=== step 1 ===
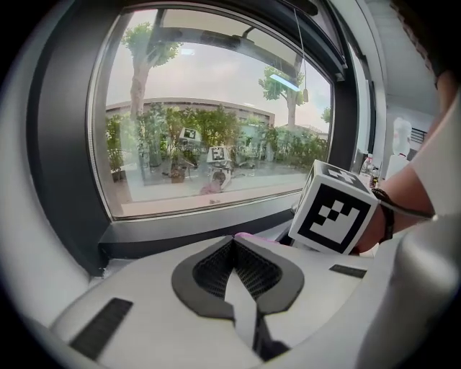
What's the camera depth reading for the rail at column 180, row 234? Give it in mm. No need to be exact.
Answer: 190 mm
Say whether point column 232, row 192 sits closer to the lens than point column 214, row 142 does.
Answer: no
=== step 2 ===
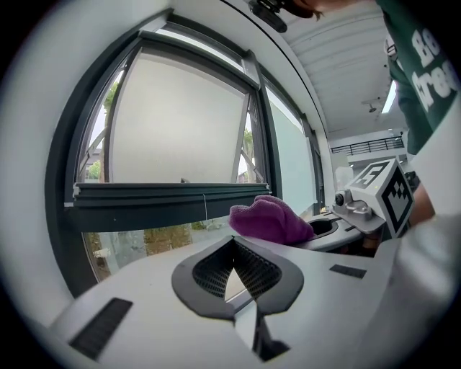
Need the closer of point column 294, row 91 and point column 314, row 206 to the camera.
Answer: point column 294, row 91
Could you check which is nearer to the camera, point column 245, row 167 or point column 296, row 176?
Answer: point column 245, row 167
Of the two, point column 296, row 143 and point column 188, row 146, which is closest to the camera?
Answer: point column 188, row 146
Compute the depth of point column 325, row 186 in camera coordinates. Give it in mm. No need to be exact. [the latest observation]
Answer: 2254 mm
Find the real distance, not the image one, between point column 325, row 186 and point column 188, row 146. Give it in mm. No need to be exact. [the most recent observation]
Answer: 3115 mm
